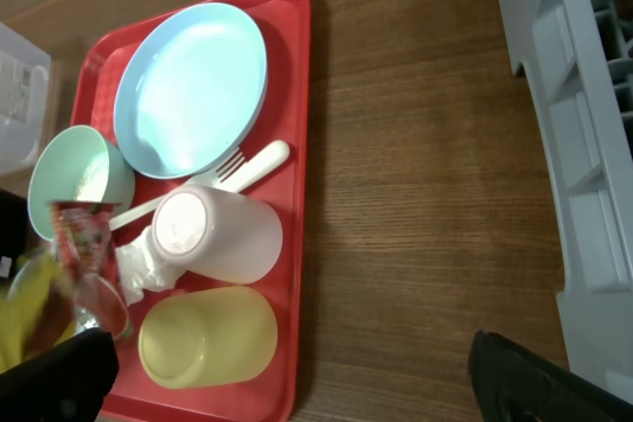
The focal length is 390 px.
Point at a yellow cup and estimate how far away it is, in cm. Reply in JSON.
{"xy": [208, 337], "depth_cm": 23.7}
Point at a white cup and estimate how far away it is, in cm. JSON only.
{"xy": [216, 228], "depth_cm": 24.9}
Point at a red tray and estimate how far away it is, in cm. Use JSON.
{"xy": [255, 400], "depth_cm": 29.9}
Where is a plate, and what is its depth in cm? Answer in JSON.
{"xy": [190, 100], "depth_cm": 39.4}
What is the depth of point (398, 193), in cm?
29.0
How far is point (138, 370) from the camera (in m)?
0.35
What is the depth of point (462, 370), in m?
0.25
